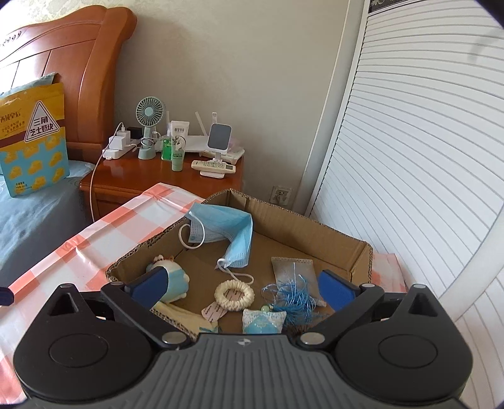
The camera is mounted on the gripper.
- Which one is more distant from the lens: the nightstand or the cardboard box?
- The nightstand.
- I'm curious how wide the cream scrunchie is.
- 4.8 cm.
